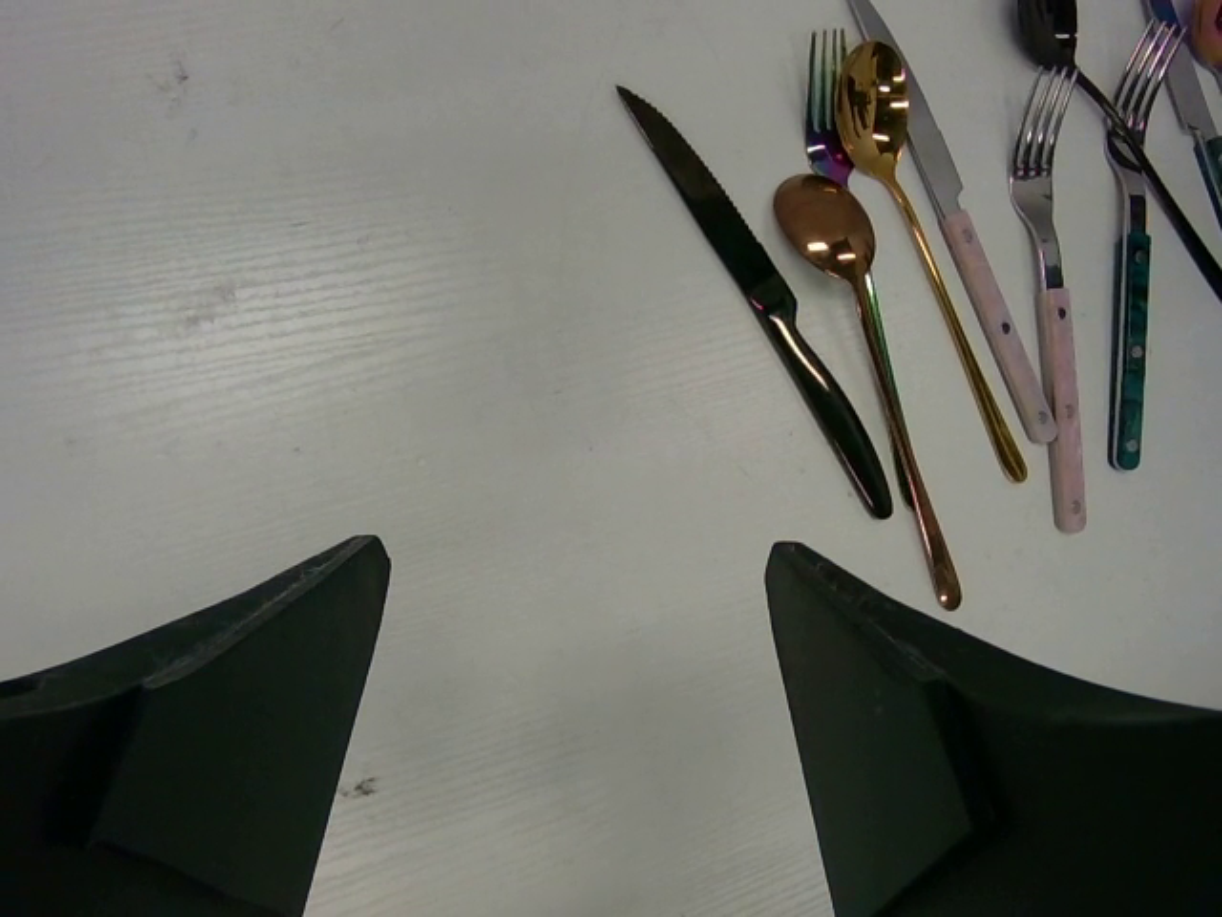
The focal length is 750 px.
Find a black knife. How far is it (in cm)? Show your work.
Location: (774, 304)
Edge pixels: (652, 105), (893, 507)
Apparent size = sqrt((893 - 652)^2 + (507 - 105)^2) = 469 px
Actual size ≈ 20.1 cm
Distance from the camera = focal length * actual size / apparent size = 750 * 20.1 / 469 = 32.1 cm
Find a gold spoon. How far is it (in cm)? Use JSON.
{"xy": [825, 224], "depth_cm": 31.6}
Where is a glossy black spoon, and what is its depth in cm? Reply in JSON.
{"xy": [1051, 33], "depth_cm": 34.8}
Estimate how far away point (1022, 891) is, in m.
0.066
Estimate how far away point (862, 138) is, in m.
0.319
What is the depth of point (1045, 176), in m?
0.353
